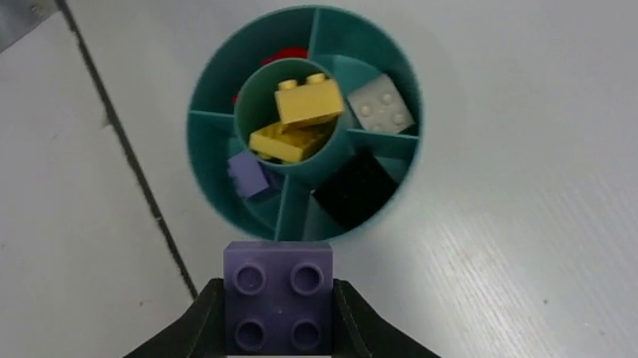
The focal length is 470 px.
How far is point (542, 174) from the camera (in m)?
0.331
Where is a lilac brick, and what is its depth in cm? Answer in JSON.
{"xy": [277, 282], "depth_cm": 13.4}
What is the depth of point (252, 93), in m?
0.271
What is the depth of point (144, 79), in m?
0.413
